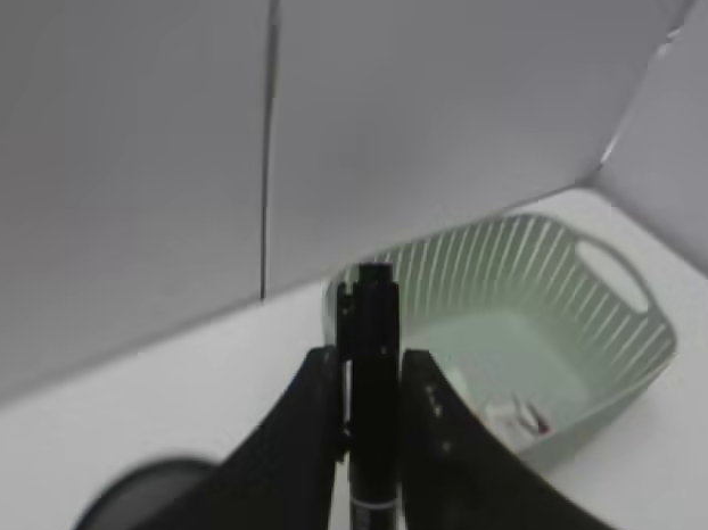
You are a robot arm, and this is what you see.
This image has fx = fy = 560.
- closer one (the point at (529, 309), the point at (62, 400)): The point at (62, 400)
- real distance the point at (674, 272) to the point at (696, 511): 9.4 inches
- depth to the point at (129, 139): 12.4 inches
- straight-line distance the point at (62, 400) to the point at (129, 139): 7.8 inches
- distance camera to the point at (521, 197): 23.2 inches
